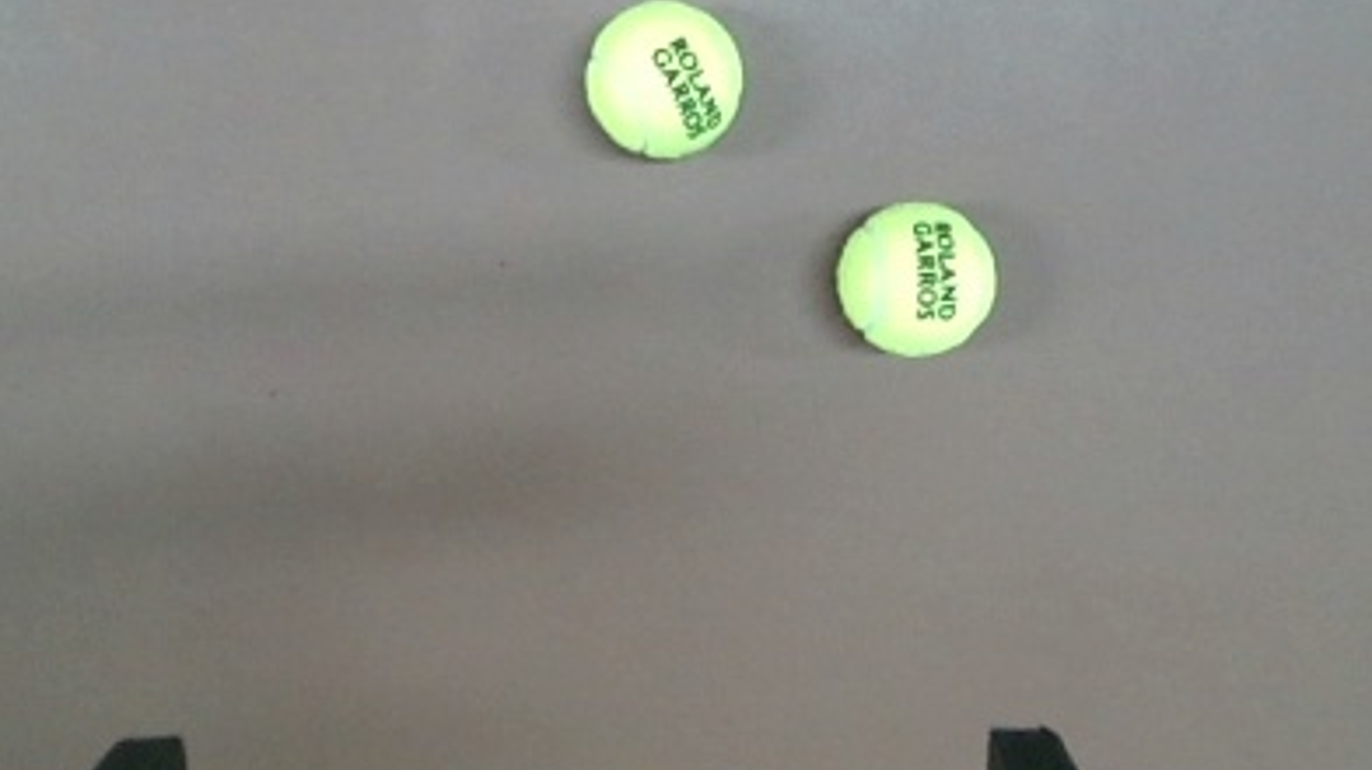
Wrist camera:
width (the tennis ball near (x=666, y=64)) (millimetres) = 66
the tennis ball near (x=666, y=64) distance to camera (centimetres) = 57.1
